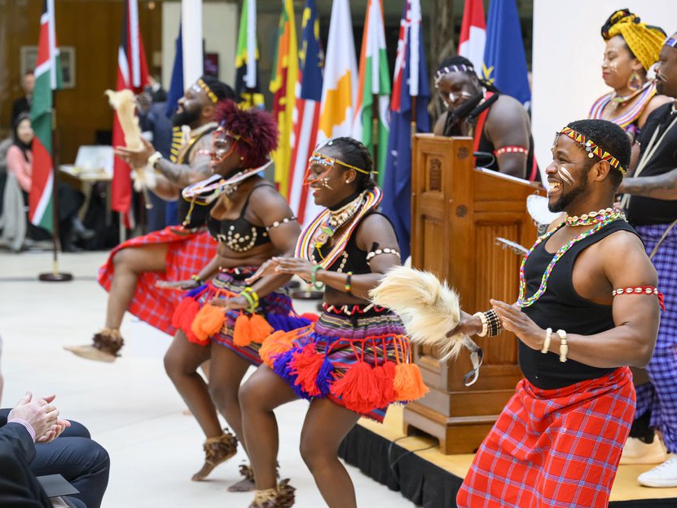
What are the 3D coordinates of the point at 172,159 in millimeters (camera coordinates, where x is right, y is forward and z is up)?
(-1078, 8350, 613)

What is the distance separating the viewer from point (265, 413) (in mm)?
4569

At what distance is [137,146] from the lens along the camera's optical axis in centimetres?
619

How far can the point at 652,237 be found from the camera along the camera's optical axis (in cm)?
504

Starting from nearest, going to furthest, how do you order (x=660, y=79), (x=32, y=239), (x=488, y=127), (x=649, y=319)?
1. (x=649, y=319)
2. (x=660, y=79)
3. (x=488, y=127)
4. (x=32, y=239)

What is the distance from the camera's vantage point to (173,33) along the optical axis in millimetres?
16120

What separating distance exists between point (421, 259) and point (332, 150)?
3.70 ft

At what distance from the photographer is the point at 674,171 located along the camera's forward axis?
15.6ft

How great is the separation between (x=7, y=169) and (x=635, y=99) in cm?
961

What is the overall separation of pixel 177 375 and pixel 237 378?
351 millimetres

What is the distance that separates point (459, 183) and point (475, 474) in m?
1.90

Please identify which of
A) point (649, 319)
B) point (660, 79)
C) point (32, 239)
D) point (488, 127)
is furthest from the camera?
point (32, 239)

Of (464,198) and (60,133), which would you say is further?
(60,133)

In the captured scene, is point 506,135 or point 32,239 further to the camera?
point 32,239

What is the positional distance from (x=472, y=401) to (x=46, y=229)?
9.32 m

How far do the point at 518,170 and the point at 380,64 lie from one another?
3.95 meters

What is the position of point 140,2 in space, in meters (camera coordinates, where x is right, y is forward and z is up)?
(-2.50, 16.27, 3.18)

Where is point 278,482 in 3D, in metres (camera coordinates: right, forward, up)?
(-0.23, 4.90, -0.87)

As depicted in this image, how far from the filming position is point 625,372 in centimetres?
337

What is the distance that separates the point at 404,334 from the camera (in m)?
4.47

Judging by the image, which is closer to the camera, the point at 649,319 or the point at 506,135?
the point at 649,319

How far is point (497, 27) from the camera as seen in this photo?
25.0 ft

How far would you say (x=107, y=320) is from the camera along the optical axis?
6491 millimetres
